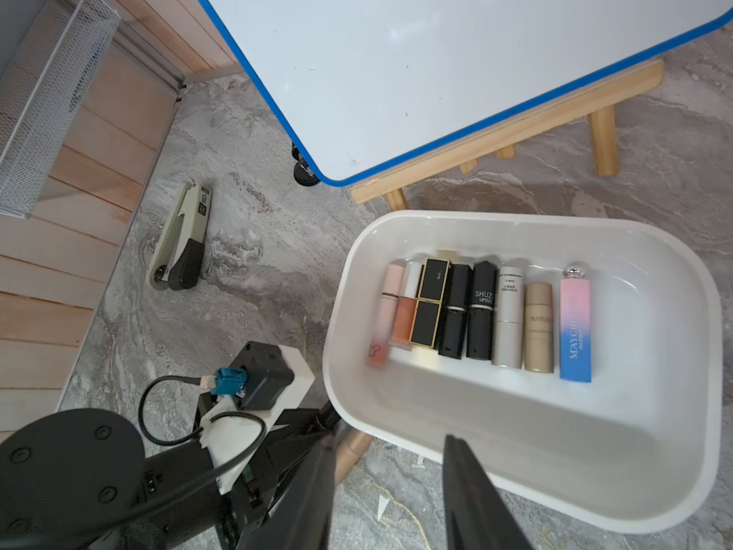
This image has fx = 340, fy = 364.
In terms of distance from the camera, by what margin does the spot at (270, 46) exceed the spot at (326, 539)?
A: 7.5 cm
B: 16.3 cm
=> B: 16.3 cm
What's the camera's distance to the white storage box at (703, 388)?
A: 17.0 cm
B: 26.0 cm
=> A: 17.0 cm
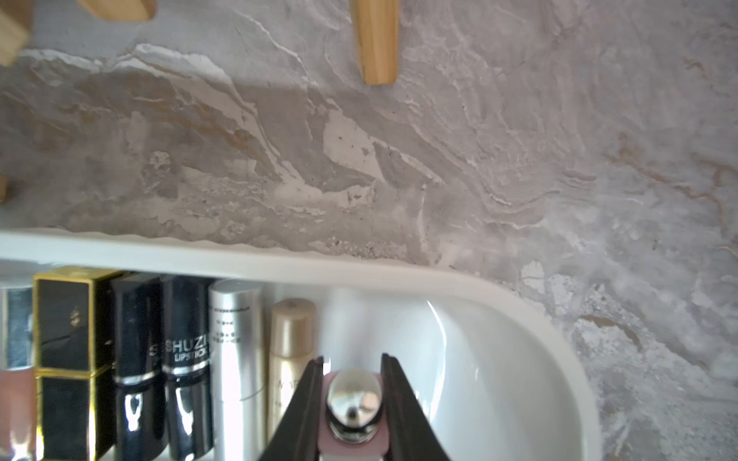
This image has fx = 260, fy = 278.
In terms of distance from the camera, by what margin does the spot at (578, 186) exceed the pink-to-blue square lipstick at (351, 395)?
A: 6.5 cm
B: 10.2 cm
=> A: 6.5 cm
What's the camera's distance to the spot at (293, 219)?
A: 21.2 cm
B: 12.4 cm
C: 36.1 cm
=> B: 12.4 cm
